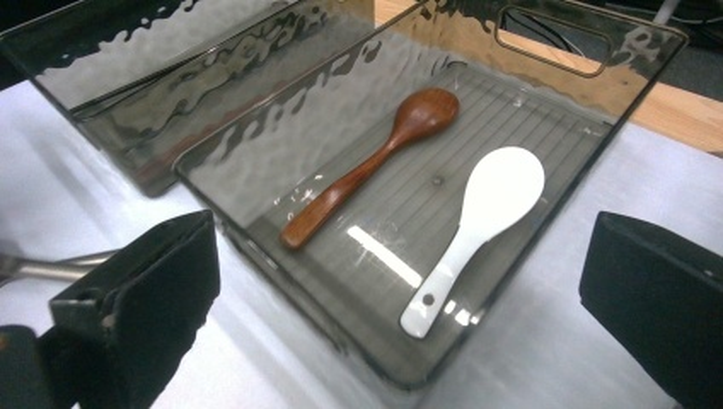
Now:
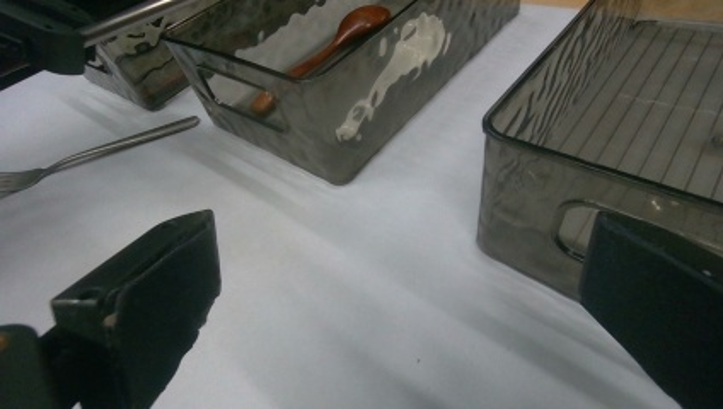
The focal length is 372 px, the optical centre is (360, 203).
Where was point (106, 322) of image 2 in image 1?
on the gripper
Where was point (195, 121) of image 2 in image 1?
hidden
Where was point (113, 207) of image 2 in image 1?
hidden
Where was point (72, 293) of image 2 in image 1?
on the gripper
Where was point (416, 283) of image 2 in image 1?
out of view
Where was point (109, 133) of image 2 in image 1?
[93, 227]
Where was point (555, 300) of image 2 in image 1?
out of view
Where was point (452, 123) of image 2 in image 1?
[542, 322]
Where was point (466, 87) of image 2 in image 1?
[557, 258]
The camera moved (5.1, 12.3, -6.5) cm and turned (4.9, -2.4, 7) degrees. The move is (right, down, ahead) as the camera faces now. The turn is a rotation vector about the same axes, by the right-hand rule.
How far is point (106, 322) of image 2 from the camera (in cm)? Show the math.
Match in image 1: it moves with the camera, so can't triangulate
Depth by eye: about 5.3 cm
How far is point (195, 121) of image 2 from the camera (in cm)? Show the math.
Match in image 1: hidden, so can't triangulate
Depth by eye: about 30.9 cm
